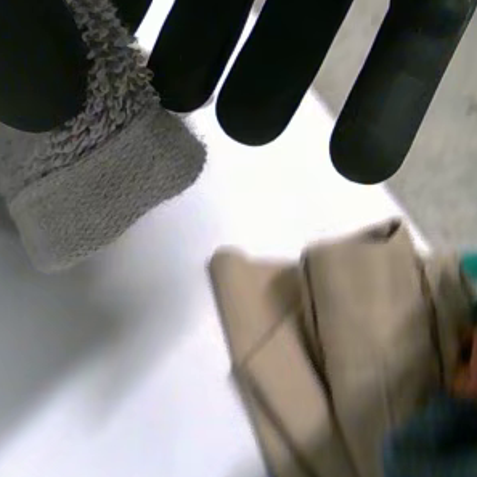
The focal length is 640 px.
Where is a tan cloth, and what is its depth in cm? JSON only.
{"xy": [344, 339], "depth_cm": 20.6}
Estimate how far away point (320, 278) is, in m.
0.211
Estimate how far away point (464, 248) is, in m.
0.573
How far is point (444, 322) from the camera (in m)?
0.219
